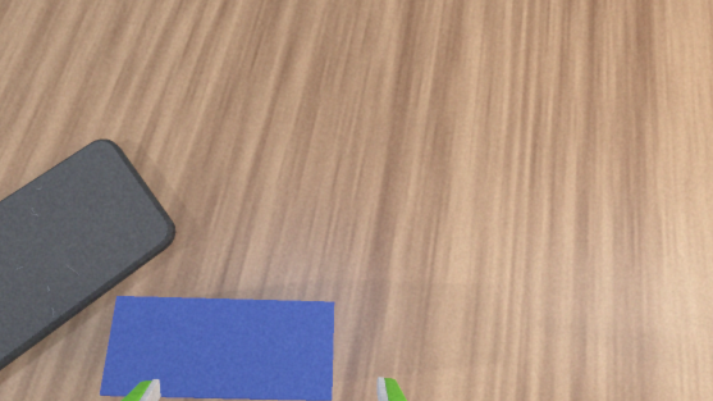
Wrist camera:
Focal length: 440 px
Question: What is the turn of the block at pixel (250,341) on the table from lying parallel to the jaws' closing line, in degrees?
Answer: 2

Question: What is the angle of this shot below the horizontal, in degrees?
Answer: 75

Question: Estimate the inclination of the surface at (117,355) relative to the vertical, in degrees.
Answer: 90

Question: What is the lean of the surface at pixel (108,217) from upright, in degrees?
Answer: 90

